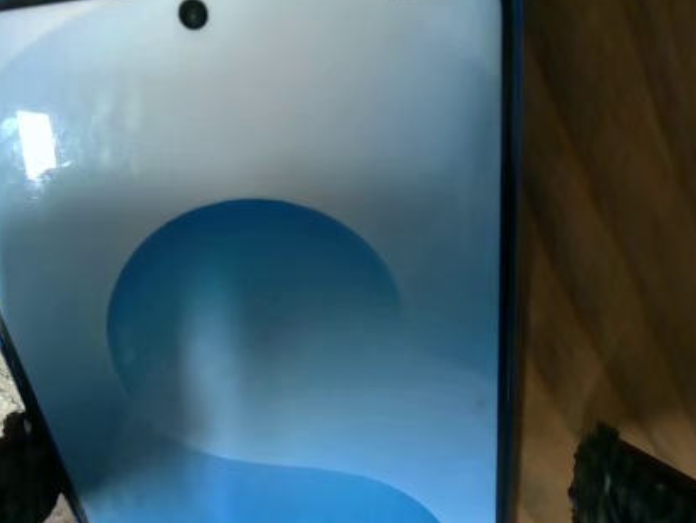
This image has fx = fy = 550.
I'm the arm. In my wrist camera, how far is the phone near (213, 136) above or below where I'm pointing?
Up: 5.7 centimeters.

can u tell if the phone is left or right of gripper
Left.

